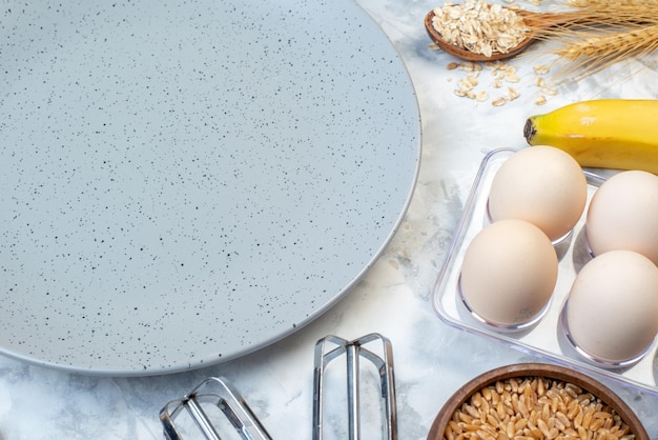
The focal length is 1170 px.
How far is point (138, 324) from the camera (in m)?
0.592
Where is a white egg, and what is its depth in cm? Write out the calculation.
Position in the image: (509, 273)
Edges: (495, 325), (521, 220)
Span in pixels = sqrt((521 - 495)^2 + (325 - 220)^2) = 108 px
Real span: about 5.2 cm
Distance = focal length * real span / span in pixels = 1170 * 5.2 / 108 = 56.3 cm
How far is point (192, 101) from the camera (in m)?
0.679
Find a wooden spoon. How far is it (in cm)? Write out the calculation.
Position in the image: (530, 39)
Edges: (437, 45), (580, 20)
Span in pixels = sqrt((580 - 437)^2 + (45 - 20)^2) = 145 px
Real span: about 8.7 cm
Distance = focal length * real span / span in pixels = 1170 * 8.7 / 145 = 70.2 cm
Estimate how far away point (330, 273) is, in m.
0.600
